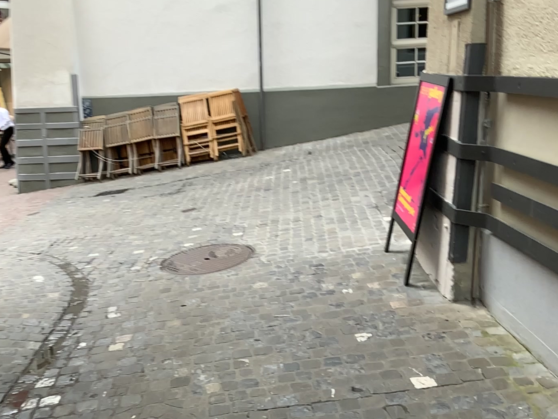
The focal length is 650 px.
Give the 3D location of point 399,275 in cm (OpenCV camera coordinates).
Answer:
(73, 40, 399)

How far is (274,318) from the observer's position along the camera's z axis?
3.61m

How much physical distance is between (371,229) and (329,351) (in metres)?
1.83

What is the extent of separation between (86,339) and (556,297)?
7.95 ft

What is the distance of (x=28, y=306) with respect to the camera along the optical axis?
4.15 meters

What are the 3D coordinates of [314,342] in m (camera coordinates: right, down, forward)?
(0.18, 0.67, 3.28)

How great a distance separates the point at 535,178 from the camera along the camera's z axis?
2.83 meters

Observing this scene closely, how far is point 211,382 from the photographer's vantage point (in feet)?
9.86

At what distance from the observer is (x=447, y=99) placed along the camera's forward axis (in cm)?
345

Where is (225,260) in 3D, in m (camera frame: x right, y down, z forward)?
(-0.38, 0.37, 4.61)

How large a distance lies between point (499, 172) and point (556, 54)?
66 centimetres

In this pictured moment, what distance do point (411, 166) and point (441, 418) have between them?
5.72 feet

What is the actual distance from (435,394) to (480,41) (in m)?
1.75

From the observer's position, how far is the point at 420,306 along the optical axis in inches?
139

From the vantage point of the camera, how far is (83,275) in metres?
4.73

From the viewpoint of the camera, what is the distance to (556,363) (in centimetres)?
273

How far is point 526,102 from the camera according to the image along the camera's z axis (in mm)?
2893
